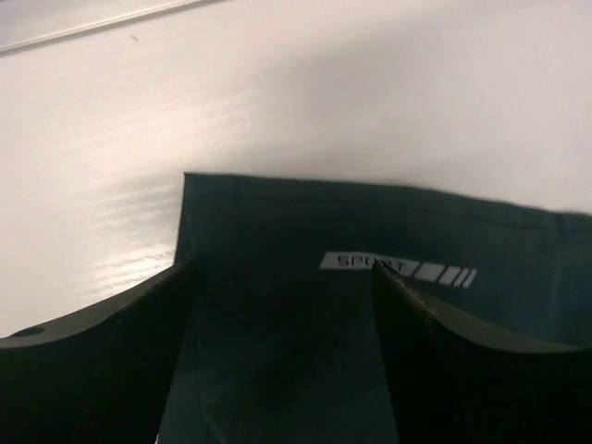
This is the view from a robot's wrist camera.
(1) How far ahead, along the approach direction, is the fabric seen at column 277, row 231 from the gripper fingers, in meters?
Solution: Roughly 0.008 m.
